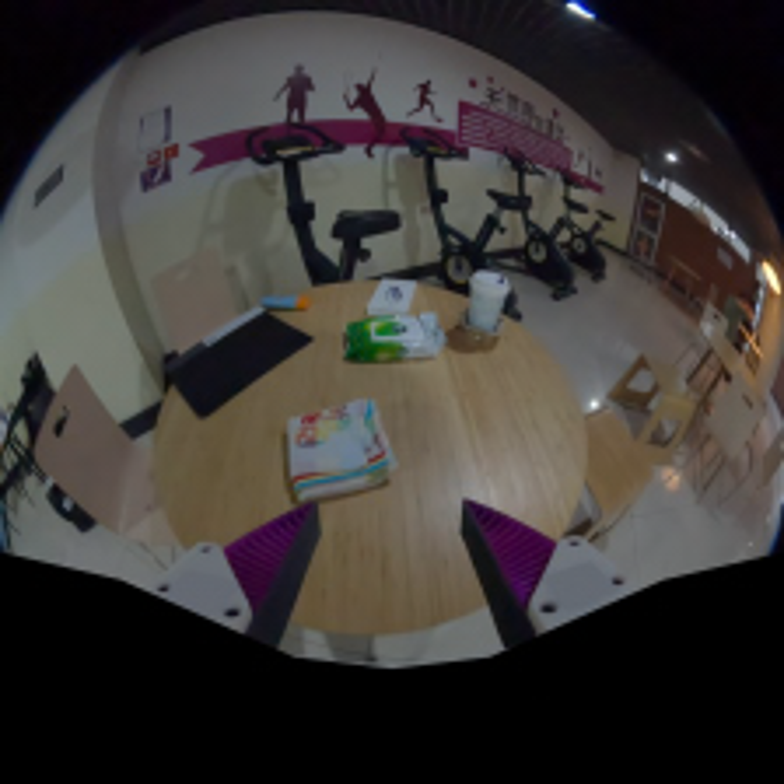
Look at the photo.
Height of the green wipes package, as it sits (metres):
0.04
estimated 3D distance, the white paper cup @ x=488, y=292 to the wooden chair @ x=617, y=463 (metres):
0.80
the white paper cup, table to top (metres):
0.15
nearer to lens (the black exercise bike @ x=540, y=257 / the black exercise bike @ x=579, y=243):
black exercise bike @ x=540, y=257
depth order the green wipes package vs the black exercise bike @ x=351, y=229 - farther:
black exercise bike
